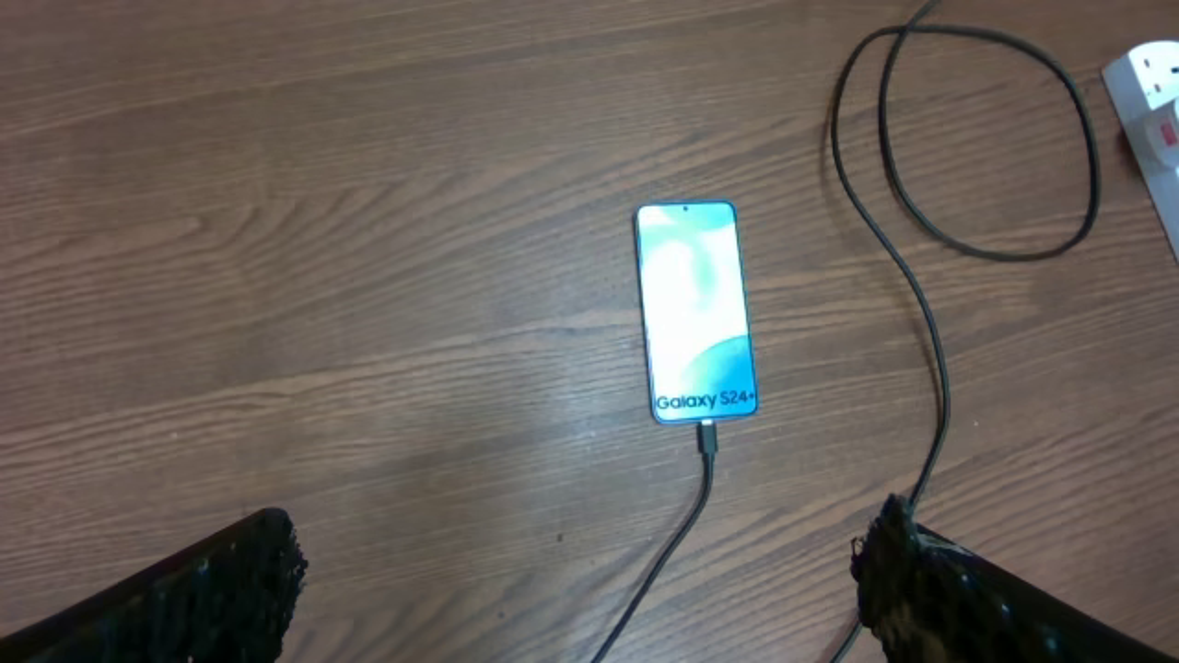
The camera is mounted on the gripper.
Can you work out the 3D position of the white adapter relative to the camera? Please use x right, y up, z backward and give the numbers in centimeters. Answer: 44.6, 20.8, -47.8
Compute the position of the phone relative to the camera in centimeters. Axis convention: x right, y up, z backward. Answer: 7.8, -3.0, -42.0
